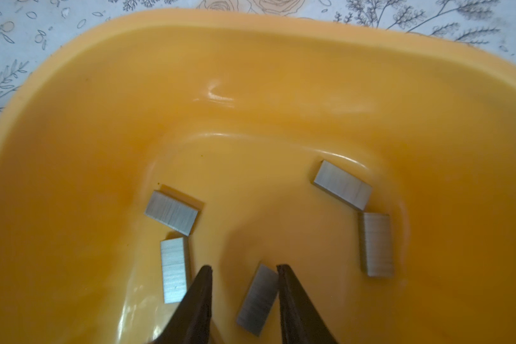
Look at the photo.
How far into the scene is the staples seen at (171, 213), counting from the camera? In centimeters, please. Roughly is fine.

Maybe 11 cm.

